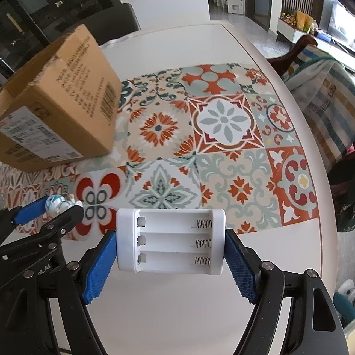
Operator: Quick one: depth of the point at 167,130? [centimeters]
Robot: 22.0 centimetres
Operator: Is the bright tile-pattern mat at 222,153 further back in the scene than the table at 194,300? True or false?
Robot: True
Operator: Tell which is farther away: the point at 255,223 or the white battery holder at 170,241.
Robot: The point at 255,223
Operator: Farther one, the point at 122,245 or the point at 91,127?
Robot: The point at 91,127
Operator: Check whether the distance from the camera to the point at 296,240 is below 7.9 centimetres. True or false?
Robot: False
Operator: Could you estimate how far the point at 91,184 is from the camera? [centimeters]
Robot: 21.3 centimetres
Operator: If you measured straight from the table at 194,300 to the bright tile-pattern mat at 222,153 with a ruler, what would you get? [centimeters]
Robot: 17.4 centimetres
